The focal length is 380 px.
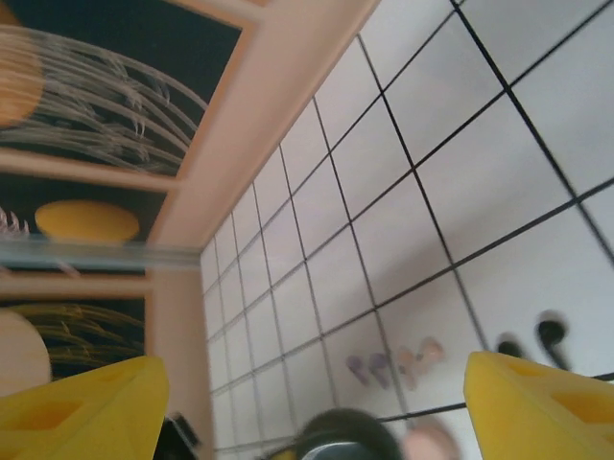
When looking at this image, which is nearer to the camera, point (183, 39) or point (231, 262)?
point (183, 39)

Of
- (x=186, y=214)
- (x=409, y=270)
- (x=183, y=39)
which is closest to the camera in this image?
(x=409, y=270)

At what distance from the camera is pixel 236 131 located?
594 millimetres

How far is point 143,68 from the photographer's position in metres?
0.469

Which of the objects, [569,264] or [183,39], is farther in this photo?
[183,39]

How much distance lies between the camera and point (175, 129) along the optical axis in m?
0.568

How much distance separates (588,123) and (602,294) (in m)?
0.106

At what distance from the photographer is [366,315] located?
1.274 feet

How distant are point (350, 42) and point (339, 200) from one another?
192mm

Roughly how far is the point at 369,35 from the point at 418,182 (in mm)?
192

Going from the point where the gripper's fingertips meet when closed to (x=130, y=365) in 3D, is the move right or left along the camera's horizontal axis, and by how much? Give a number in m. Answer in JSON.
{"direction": "left", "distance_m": 0.041}

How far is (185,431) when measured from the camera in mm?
213

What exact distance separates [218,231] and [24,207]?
1.120ft

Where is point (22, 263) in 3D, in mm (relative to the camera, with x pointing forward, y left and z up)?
(744, 564, -58)

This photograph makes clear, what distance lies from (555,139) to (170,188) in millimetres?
606

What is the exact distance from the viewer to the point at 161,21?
42.1 centimetres

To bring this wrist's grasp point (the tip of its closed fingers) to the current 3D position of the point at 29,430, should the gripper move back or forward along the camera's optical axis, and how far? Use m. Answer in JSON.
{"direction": "back", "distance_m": 0.033}

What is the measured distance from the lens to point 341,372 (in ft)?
1.359

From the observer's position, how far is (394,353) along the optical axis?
1.156 ft

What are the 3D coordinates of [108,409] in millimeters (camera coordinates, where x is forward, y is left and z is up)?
(68, 36, -32)

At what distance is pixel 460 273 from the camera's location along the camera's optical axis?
30.1cm

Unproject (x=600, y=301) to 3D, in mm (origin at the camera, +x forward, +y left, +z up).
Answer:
(221, -173, -40)

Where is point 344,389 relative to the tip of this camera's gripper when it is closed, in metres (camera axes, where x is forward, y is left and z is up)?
(0.314, -0.039, -0.133)

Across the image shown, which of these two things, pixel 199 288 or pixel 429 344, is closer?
pixel 429 344

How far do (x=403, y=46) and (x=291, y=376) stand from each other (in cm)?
41.4

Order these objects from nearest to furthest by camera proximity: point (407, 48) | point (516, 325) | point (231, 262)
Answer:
point (516, 325), point (407, 48), point (231, 262)

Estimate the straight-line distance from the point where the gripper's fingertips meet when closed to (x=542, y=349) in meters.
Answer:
0.213
